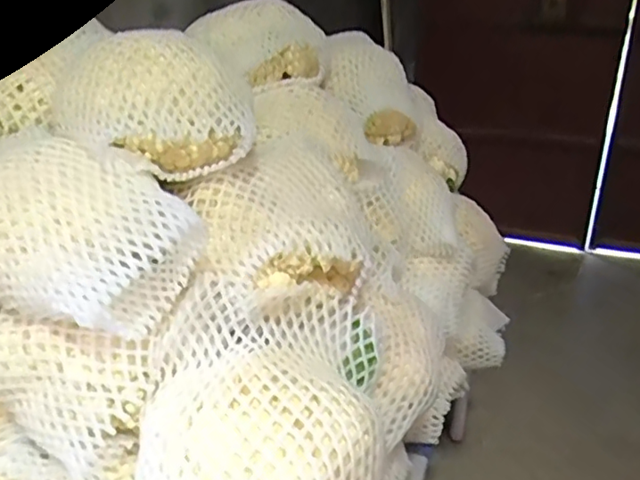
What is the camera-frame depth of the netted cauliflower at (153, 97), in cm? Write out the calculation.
Edge pixels: (52, 109), (253, 109)
Physical size across the view: about 18.3 cm
Apparent size = 253 - 52 = 201 px
Focal length: about 580 px
Depth = focal length * physical size / apparent size = 580 * 18.3 / 201 = 52.8 cm
